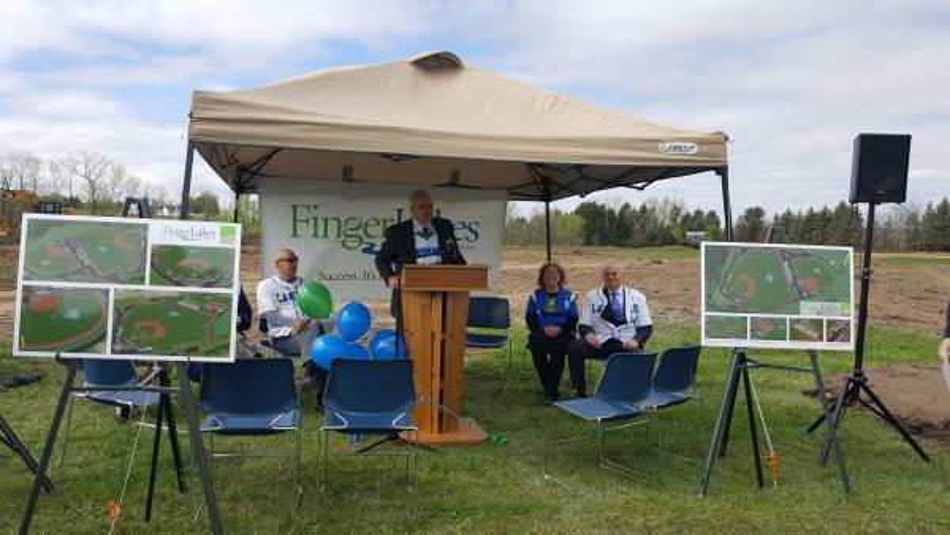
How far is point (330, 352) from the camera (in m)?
5.441
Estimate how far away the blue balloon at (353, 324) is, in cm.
560.2
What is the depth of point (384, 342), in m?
5.453
